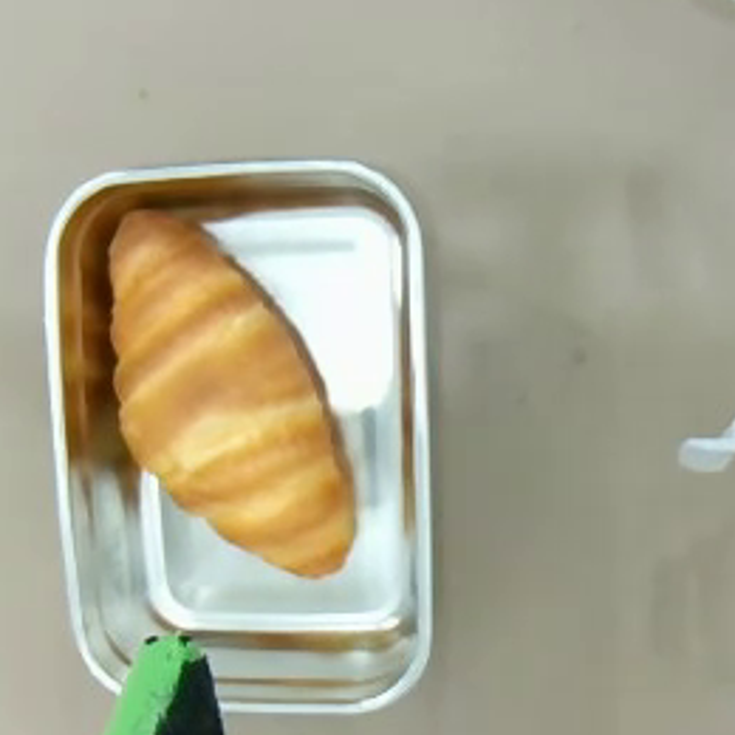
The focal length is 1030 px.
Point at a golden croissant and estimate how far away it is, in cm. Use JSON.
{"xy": [221, 397], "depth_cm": 33.5}
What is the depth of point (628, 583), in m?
0.39
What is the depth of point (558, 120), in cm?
36.9
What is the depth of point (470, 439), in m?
0.39
